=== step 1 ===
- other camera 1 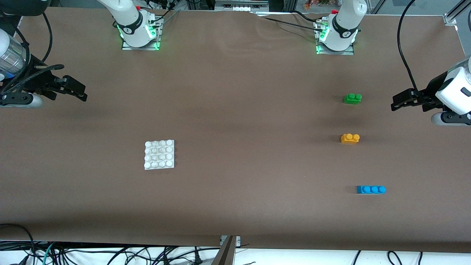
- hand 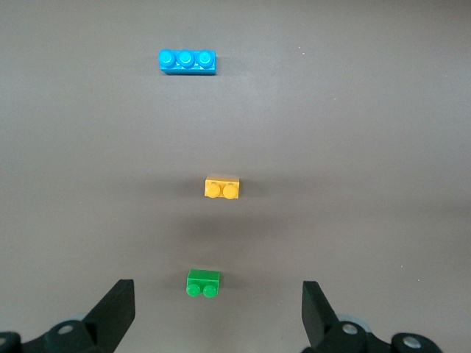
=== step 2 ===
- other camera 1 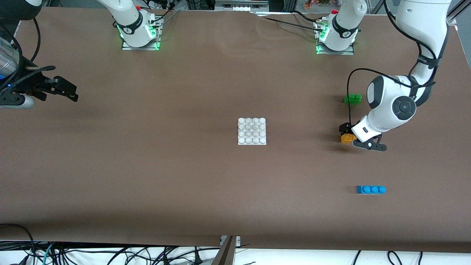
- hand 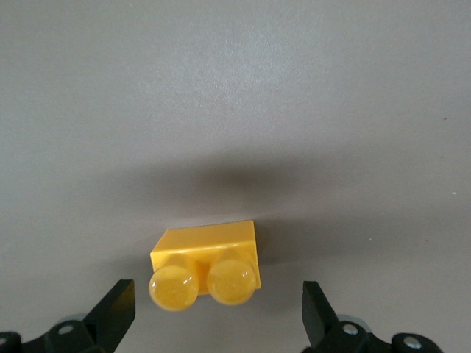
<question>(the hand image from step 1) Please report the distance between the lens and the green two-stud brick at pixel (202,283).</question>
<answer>Roughly 563 mm</answer>
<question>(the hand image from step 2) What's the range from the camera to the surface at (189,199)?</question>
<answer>Roughly 196 mm</answer>
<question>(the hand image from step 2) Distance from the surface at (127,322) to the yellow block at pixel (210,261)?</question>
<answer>Roughly 53 mm</answer>
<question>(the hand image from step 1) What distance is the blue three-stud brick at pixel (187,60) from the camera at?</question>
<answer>Roughly 475 mm</answer>
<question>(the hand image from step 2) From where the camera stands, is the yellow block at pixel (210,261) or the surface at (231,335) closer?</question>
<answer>The yellow block at pixel (210,261)</answer>
